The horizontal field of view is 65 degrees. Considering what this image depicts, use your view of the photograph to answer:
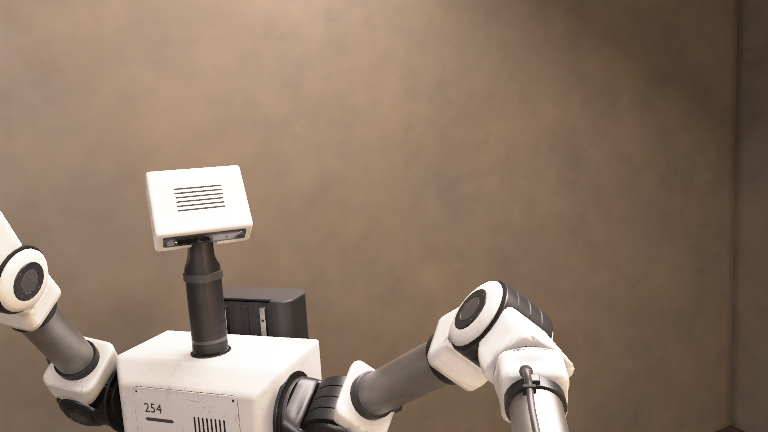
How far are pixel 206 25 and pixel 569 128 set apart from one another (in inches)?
55.76

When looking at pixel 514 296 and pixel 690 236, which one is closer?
pixel 514 296

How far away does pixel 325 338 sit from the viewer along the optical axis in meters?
2.006

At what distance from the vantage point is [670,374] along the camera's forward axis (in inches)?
109.87

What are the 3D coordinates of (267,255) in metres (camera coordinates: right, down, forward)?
(-0.365, 0.124, 1.892)

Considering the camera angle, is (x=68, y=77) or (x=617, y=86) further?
(x=617, y=86)

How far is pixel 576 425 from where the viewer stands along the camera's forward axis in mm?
2555

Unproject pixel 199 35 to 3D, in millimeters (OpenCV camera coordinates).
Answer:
(-533, -521, 1742)

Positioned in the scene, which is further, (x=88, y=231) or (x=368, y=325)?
(x=368, y=325)

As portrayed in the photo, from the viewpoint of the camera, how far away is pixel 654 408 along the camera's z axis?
2764 mm

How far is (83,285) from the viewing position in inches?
65.71

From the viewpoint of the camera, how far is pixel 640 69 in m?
2.526

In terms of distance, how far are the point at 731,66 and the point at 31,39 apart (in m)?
2.801

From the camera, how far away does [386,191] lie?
2055 mm

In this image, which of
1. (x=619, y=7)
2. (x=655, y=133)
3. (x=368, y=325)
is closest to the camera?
(x=368, y=325)

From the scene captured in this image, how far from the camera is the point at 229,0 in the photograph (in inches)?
69.67

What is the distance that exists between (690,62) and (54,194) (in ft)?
8.327

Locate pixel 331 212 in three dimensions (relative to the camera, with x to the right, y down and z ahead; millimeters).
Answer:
(-172, -11, 1973)

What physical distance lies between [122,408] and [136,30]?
1082mm

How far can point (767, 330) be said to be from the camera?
110.35 inches

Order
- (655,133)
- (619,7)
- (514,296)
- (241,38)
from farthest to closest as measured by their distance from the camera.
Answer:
(655,133), (619,7), (241,38), (514,296)

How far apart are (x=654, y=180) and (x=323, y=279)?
156.1cm

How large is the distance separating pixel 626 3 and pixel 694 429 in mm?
2011
